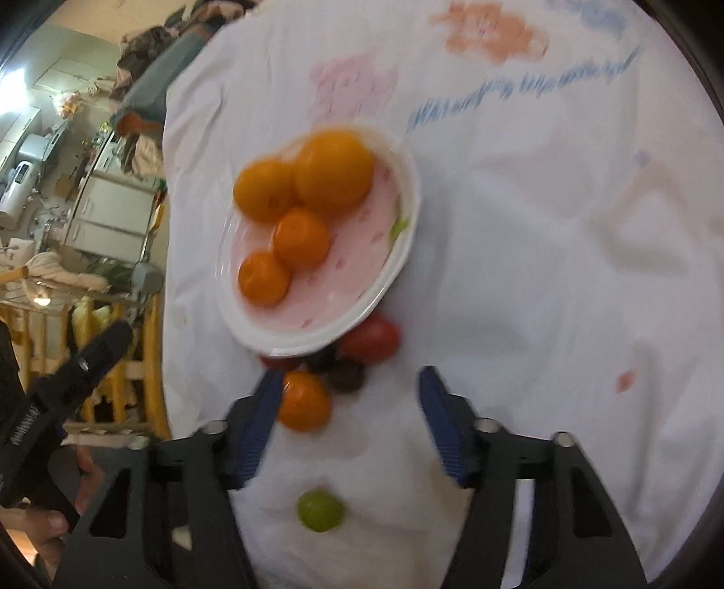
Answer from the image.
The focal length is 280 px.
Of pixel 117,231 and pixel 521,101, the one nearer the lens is pixel 521,101.
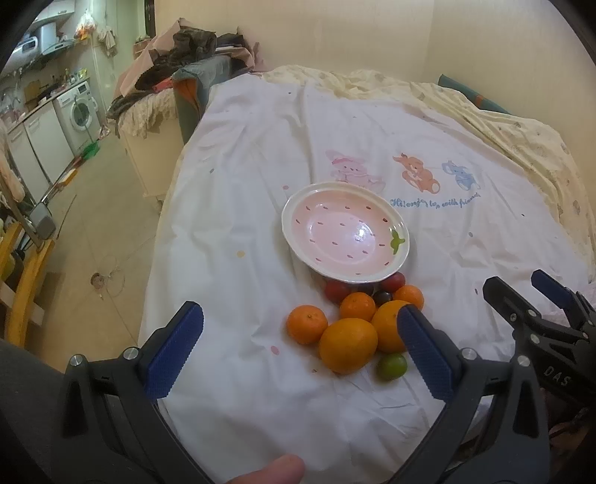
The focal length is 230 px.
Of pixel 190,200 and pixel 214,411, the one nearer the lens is pixel 214,411.
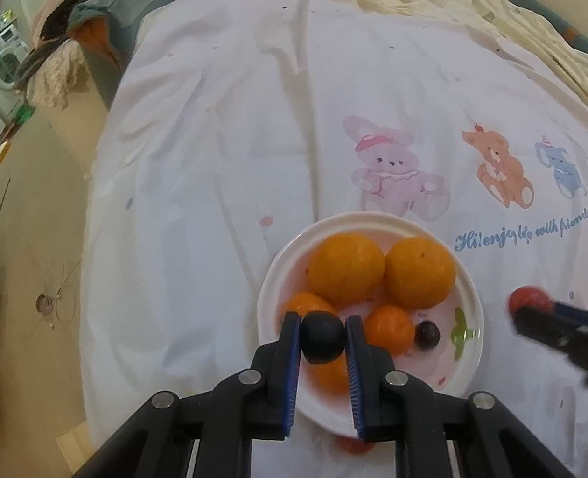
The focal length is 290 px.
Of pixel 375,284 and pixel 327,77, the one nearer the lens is pixel 375,284.
